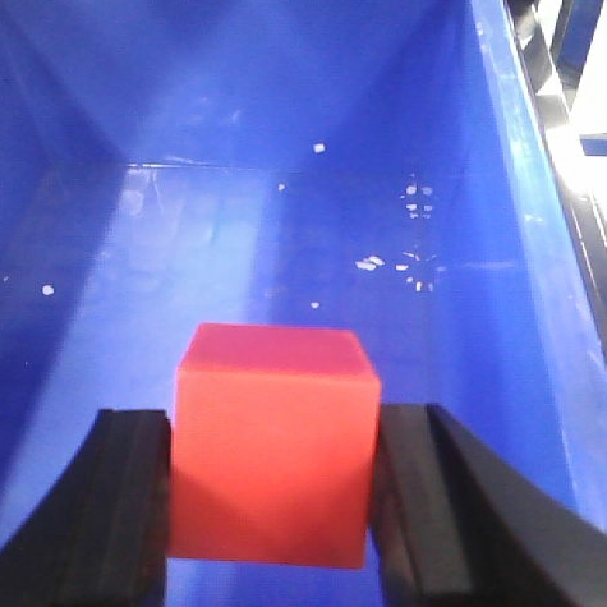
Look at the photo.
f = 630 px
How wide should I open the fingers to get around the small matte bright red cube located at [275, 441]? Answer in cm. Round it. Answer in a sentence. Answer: In reality, the small matte bright red cube located at [275, 441] is 3 cm wide.
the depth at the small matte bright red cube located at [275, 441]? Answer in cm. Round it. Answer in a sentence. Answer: Measured from the camera, the small matte bright red cube located at [275, 441] is 10 cm away.
